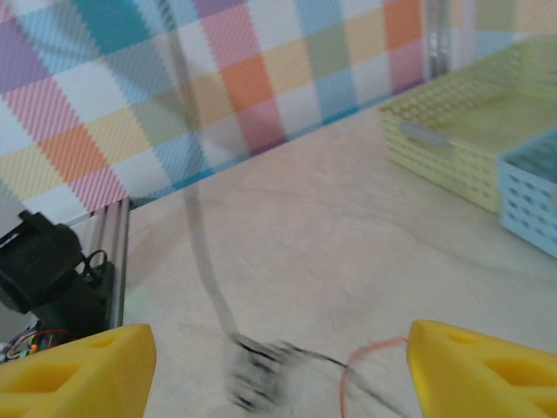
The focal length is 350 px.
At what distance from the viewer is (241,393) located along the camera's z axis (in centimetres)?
30.6

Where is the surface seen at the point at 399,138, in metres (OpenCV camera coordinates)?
(0.163, -0.095, 0.473)

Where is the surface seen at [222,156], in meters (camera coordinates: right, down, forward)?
(-0.117, -0.110, 0.729)

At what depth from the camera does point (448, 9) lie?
70.3 cm

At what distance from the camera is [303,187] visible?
54.4cm

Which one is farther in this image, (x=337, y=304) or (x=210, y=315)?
(x=210, y=315)

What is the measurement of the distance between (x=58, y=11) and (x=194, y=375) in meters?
0.56

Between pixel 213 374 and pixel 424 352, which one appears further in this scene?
pixel 213 374

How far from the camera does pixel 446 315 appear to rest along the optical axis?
309 mm

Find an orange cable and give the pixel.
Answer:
(350,361)

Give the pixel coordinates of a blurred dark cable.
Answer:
(254,384)

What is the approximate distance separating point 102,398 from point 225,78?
0.66 m

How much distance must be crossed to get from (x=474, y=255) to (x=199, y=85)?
53.1cm

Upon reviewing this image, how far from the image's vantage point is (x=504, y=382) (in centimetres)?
6.2

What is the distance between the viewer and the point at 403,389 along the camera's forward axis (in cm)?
27.1

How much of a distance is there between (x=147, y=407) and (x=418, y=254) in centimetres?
30.7

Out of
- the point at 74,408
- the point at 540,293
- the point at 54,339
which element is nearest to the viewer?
the point at 74,408

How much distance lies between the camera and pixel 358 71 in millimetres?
737

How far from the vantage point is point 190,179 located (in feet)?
2.40
